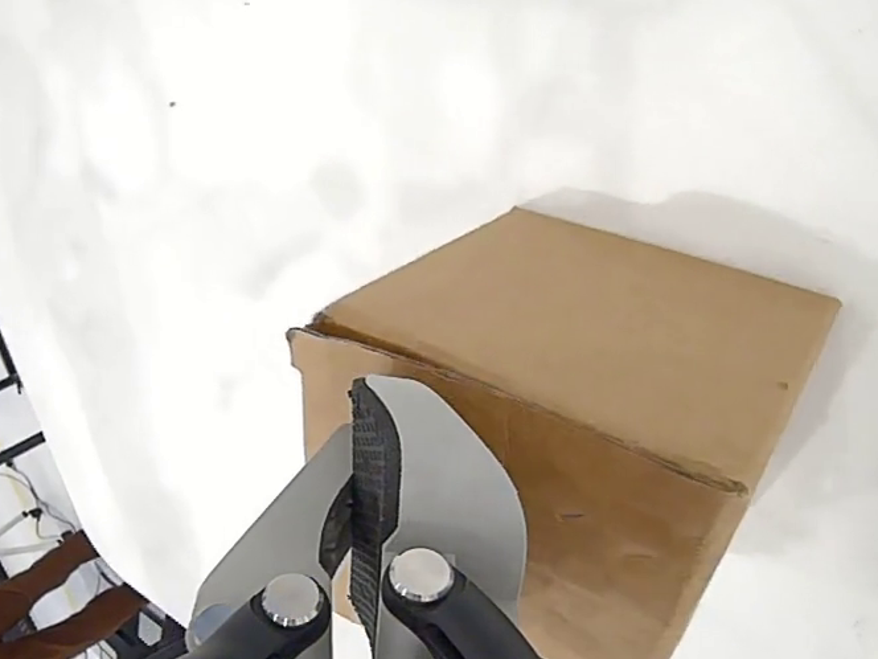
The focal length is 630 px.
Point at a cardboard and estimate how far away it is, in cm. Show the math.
Location: (634, 383)
Edge pixels: (331, 306), (742, 511)
Size in the image = √((742 - 331)² + (511 - 306)²) = 459 px
Real size ≈ 8.8 cm
Depth = focal length × real size / size in the image = 630 × 8.8 / 459 = 12.1 cm
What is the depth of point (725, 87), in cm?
12.6
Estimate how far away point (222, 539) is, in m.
0.395
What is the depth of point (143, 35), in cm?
23.2
